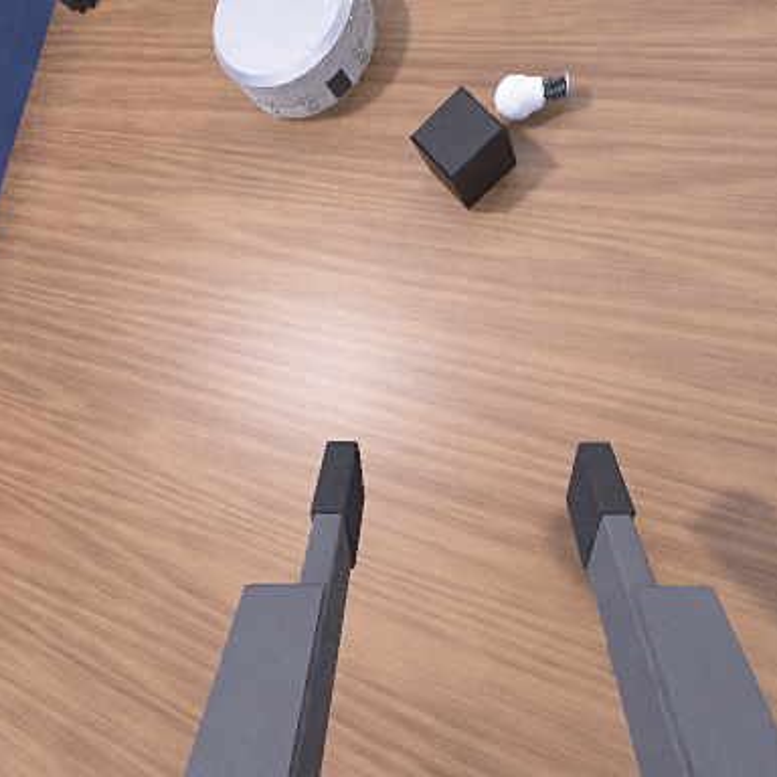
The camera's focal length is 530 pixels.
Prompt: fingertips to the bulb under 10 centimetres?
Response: nope

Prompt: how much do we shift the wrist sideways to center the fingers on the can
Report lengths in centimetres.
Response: 8.1 centimetres left, more or less.

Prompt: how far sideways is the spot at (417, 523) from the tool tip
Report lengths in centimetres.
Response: My estimate is 1.8 centimetres left.

